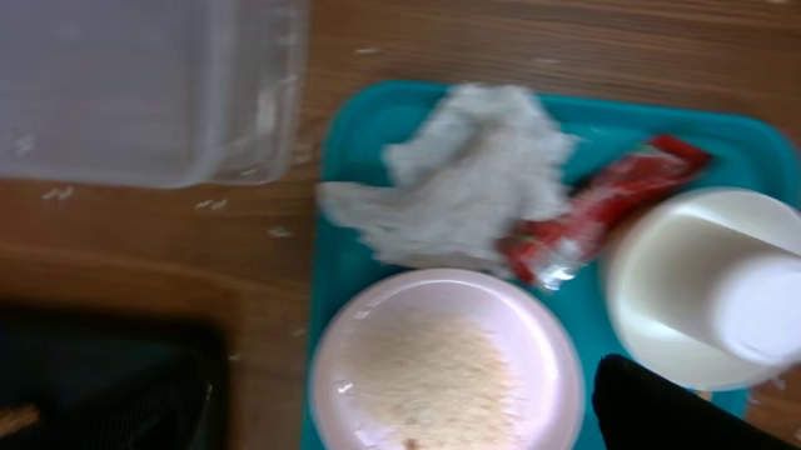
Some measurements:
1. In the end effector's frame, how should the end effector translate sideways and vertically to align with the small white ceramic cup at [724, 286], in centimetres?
right by 16.2 / down by 4.4
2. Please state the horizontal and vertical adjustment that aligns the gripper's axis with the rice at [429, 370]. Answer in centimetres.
right by 2.1 / down by 15.1
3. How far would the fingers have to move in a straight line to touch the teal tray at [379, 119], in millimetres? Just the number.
212
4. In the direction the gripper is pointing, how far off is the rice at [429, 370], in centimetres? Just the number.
14.7
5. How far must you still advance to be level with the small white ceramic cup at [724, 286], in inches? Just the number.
3.8
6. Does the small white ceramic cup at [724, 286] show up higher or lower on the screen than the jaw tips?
higher
